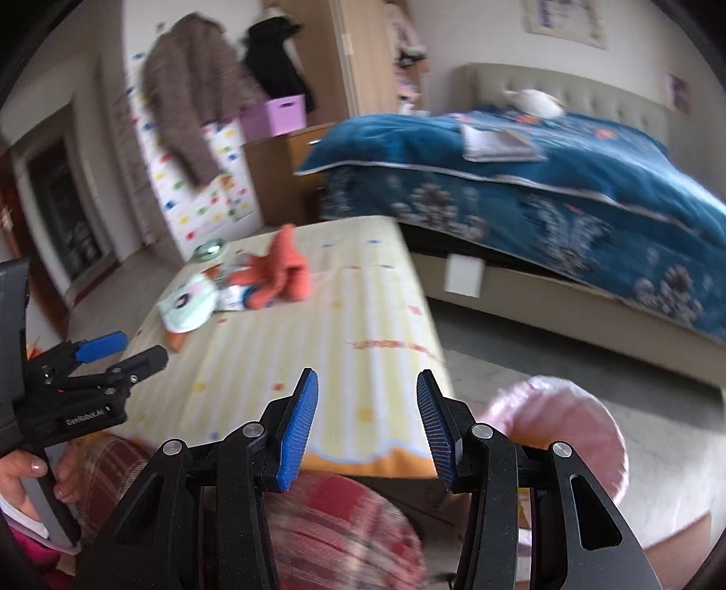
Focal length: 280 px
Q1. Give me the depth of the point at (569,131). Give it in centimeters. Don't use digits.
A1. one hundred fourteen centimetres

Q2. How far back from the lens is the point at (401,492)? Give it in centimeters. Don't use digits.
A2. fifty centimetres

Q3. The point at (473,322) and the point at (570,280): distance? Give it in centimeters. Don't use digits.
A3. thirty-nine centimetres

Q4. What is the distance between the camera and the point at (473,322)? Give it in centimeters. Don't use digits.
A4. eighty-six centimetres

